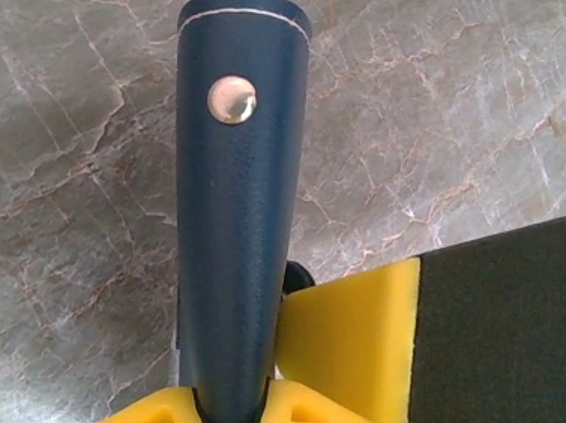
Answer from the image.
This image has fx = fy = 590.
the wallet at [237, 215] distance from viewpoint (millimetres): 82
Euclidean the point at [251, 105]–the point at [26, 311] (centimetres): 9
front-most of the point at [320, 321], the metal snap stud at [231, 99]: metal snap stud at [231, 99]
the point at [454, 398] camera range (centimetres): 9
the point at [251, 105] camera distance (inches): 3
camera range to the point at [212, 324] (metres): 0.08
